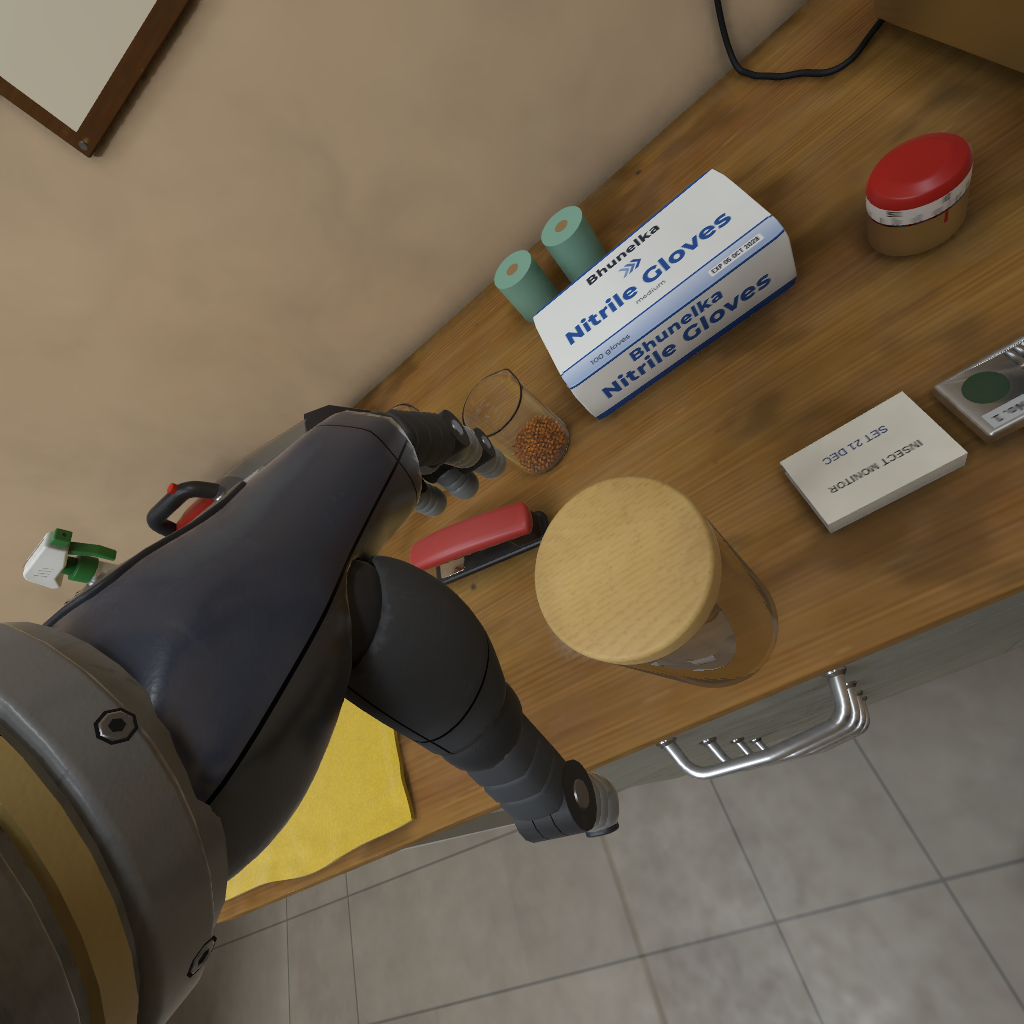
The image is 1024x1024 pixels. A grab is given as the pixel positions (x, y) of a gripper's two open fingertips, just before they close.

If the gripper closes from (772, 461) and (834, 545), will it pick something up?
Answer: No

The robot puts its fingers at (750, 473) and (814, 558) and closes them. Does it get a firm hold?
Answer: No

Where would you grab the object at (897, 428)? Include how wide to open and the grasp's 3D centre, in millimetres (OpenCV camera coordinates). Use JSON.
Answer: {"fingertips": [[831, 426], [907, 511]], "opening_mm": 83, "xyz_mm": [258, -33, 372]}

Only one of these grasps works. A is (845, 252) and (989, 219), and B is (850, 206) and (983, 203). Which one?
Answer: B

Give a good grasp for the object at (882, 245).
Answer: [[850, 215], [990, 177]]

